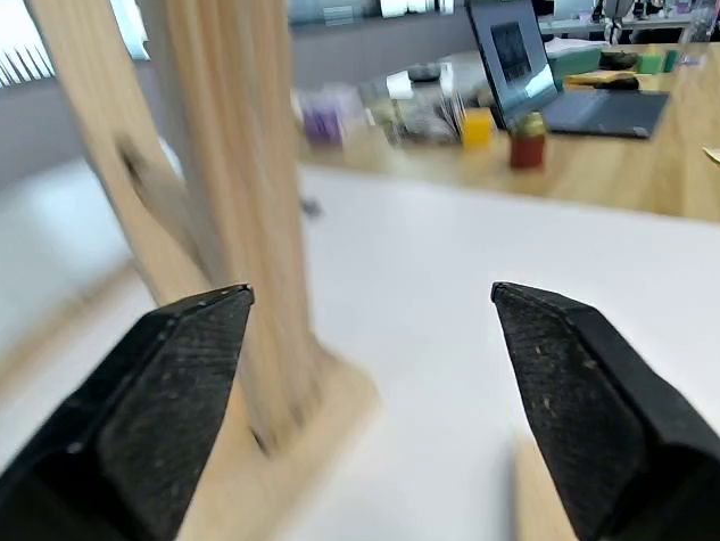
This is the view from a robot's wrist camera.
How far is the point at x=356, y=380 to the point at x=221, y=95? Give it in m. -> 0.181 m.
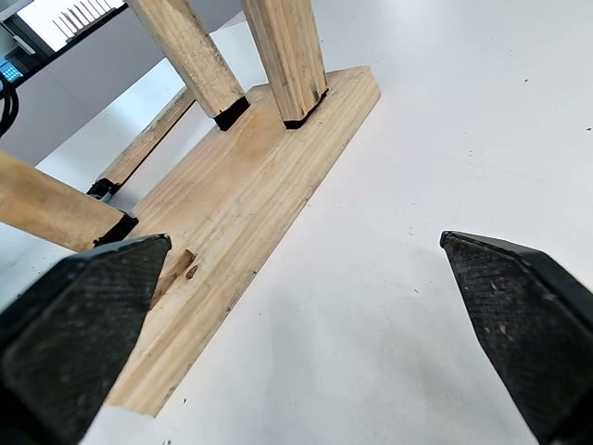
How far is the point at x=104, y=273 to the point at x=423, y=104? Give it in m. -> 0.190 m.
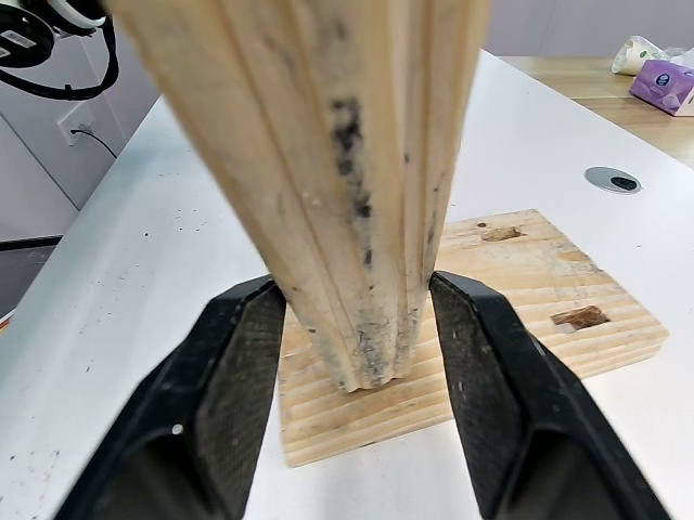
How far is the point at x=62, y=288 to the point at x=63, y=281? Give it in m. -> 0.009 m.
